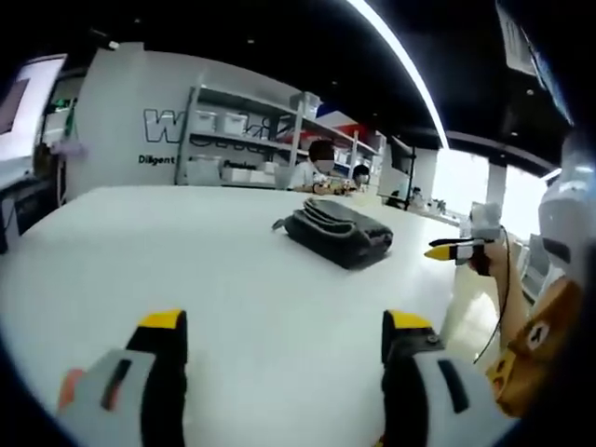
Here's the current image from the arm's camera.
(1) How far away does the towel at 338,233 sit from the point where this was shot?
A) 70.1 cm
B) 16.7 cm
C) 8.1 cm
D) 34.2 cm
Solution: D)
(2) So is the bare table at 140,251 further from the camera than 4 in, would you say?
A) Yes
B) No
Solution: A)
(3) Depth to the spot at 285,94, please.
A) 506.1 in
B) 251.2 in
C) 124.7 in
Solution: C)
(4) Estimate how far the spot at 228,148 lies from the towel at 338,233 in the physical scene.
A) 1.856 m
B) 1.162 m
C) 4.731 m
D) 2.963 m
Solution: D)
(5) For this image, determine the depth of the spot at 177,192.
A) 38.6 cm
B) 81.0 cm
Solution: B)
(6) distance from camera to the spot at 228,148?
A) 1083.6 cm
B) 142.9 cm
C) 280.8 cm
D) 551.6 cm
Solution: C)
